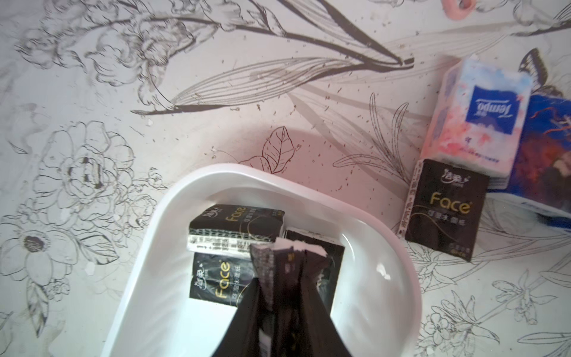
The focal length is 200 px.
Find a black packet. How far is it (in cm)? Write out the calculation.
Location: (447, 194)
Endpoints: (433, 248), (455, 167)
Apparent size = sqrt((455 - 433)^2 + (248 - 167)^2) = 84 px
Real size: about 6.0 cm
Distance = focal length * real size / apparent size = 200 * 6.0 / 84 = 14.3 cm
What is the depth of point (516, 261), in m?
0.163
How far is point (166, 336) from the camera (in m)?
0.178
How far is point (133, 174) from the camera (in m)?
0.198
